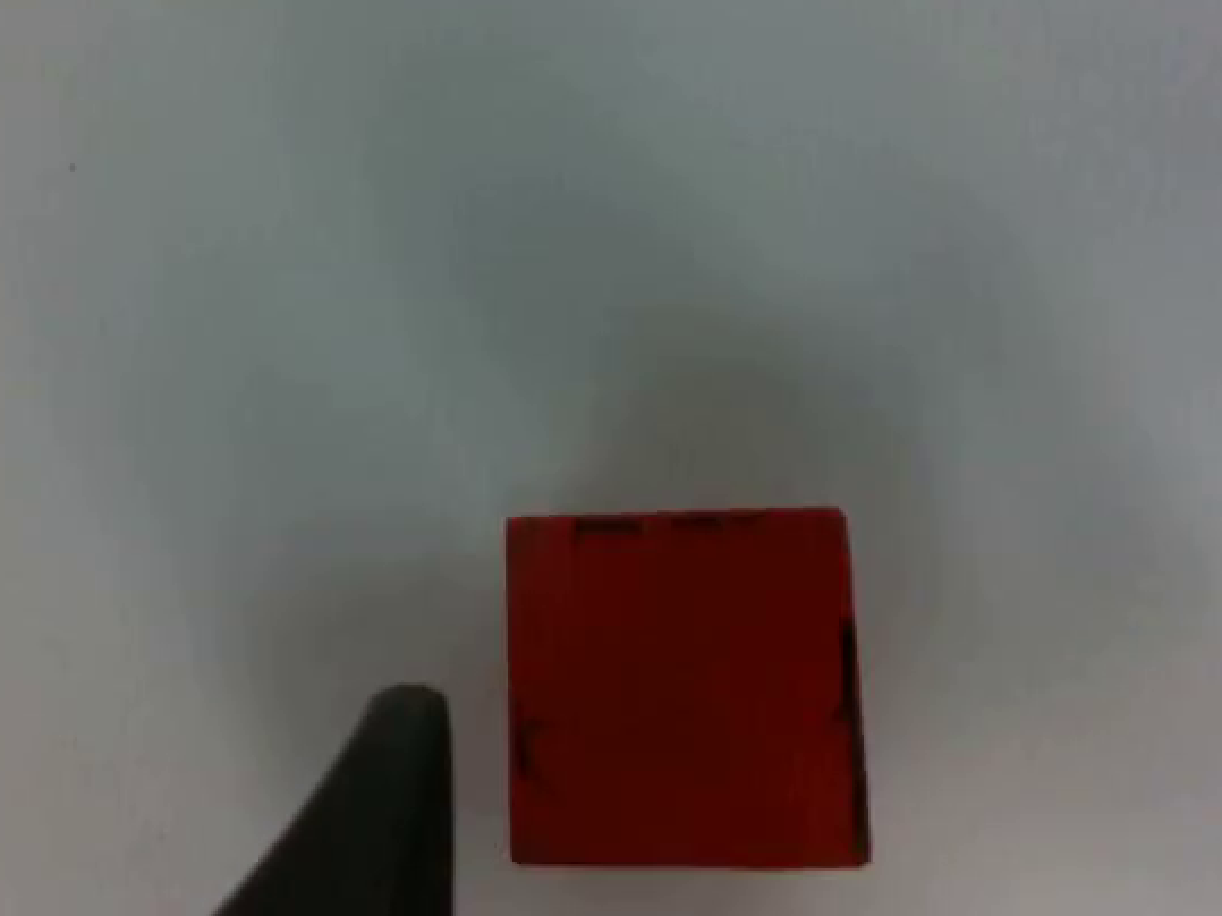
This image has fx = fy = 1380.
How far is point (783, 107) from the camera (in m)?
0.27
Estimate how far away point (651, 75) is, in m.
0.27
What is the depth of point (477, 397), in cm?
26.0
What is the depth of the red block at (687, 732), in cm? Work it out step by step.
Actual size ~ 4.8 cm
Edges: (684, 513), (690, 864)
Apparent size = sqrt((690 - 684)**2 + (864 - 513)**2) = 351 px
Distance from the camera = focal length * actual size / apparent size = 1380 * 4.8 / 351 = 18.9 cm
